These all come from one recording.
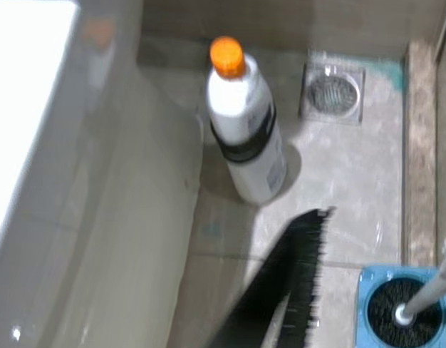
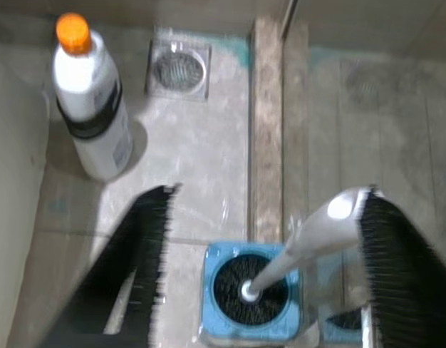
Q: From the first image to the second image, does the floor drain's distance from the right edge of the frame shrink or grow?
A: Grow.
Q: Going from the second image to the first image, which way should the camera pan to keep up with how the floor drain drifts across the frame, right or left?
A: Right.
